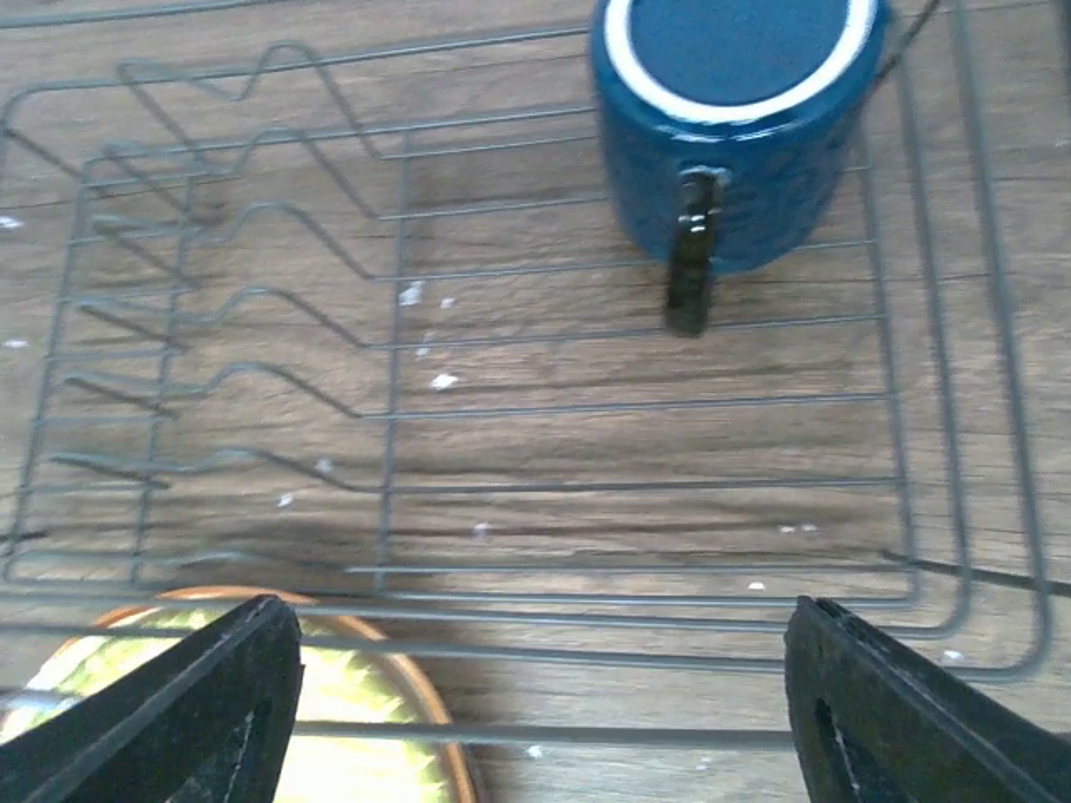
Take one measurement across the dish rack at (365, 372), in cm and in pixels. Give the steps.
Real size ≈ 43.1 cm
Opposite edges: (31, 440), (1021, 391)
Size in the image = √((1021 − 31)² + (440 − 391)²) = 991 px
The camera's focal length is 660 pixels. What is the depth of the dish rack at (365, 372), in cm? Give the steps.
Distance from the camera = focal length × real size ÷ size in the image = 660 × 43.1 ÷ 991 = 28.7 cm
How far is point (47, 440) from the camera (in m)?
0.309
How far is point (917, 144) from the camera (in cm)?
27.3
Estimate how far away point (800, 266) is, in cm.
27.1
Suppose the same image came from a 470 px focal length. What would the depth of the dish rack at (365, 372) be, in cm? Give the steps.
Distance from the camera = focal length × real size ÷ size in the image = 470 × 43.1 ÷ 991 = 20.4 cm
